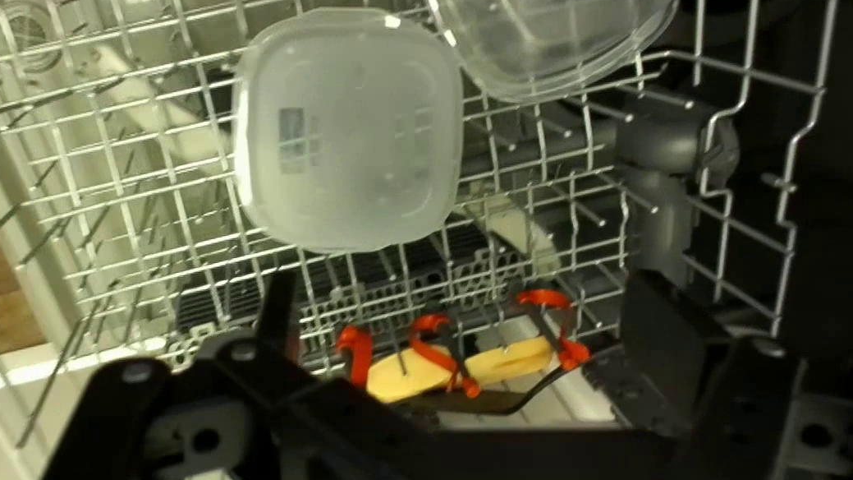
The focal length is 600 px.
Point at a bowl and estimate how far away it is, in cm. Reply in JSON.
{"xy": [350, 135], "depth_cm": 38.3}
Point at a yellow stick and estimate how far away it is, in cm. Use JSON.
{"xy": [509, 360], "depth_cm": 57.2}
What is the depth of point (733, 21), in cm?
41.8
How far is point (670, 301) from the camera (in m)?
0.14
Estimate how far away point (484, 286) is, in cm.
57.1
